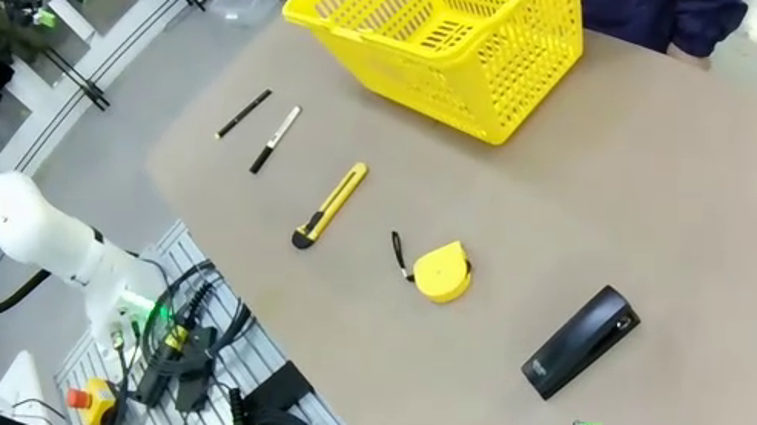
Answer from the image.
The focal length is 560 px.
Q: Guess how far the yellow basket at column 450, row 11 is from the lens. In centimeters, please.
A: 83.0 centimeters.
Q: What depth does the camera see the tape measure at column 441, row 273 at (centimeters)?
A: 59.5 centimeters.
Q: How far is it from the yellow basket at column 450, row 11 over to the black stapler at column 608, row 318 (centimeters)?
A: 59.0 centimeters.
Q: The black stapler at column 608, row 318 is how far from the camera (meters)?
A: 0.465 meters.
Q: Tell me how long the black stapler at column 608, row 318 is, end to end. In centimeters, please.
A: 11.1 centimeters.
